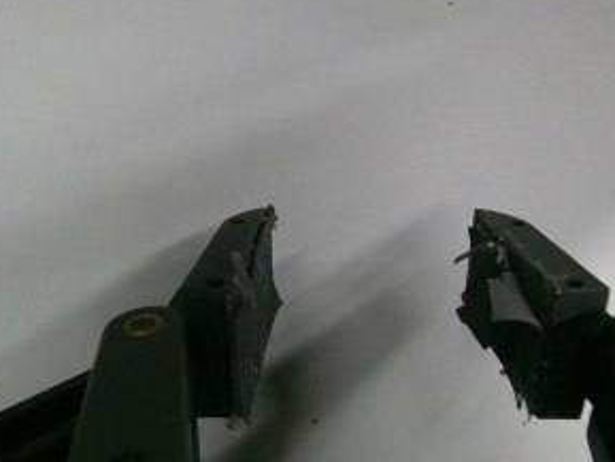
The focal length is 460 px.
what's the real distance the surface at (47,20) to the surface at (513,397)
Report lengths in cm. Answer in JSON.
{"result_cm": 16}
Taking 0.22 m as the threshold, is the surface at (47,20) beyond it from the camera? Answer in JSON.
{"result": false}
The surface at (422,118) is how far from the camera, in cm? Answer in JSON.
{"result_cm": 15}
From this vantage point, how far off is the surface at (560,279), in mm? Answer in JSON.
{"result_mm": 71}
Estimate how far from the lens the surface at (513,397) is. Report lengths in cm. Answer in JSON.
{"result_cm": 12}
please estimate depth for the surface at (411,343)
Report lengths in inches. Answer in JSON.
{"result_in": 5}
